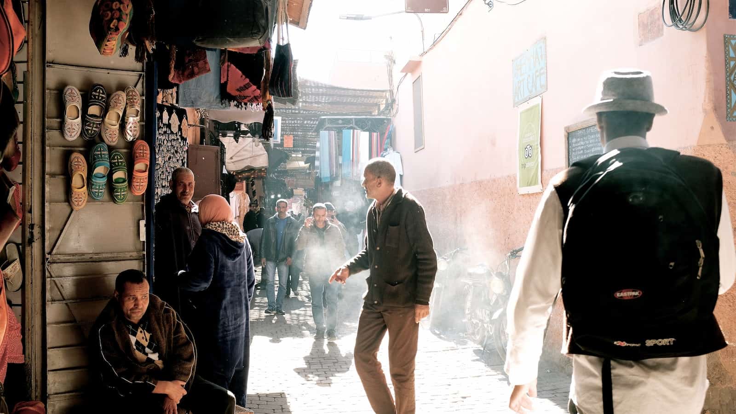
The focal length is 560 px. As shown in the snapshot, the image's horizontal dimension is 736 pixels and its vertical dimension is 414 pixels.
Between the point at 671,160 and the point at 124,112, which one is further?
the point at 124,112

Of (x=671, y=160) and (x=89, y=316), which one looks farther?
(x=89, y=316)

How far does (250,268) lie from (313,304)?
3.40 m

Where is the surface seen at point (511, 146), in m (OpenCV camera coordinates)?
(2.17, -0.92, 8.47)

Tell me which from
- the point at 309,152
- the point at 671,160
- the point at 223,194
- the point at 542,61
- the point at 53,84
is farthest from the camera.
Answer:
the point at 309,152

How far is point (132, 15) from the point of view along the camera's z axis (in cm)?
343

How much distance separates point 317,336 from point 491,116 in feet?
15.3

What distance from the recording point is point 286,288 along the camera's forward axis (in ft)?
37.9

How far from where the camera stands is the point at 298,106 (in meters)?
21.2

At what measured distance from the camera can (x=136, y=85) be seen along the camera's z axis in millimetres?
4492

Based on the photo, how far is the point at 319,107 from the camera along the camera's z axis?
21578 millimetres

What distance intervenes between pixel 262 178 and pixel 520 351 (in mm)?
17129

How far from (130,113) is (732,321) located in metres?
5.07

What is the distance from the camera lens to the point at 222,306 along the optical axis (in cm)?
443

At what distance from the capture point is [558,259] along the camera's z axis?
7.09 feet

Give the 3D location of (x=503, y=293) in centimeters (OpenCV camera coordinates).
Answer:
(175, 112, 723)

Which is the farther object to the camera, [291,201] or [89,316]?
[291,201]

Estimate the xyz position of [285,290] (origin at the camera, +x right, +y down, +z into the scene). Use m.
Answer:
(-1.59, 1.60, 10.73)

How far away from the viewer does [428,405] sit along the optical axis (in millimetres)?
5289

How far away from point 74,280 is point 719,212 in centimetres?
417

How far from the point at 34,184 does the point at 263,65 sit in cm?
201

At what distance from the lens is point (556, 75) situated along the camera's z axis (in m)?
7.11

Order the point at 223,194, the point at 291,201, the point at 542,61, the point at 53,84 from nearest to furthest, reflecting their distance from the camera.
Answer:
the point at 53,84 < the point at 542,61 < the point at 223,194 < the point at 291,201
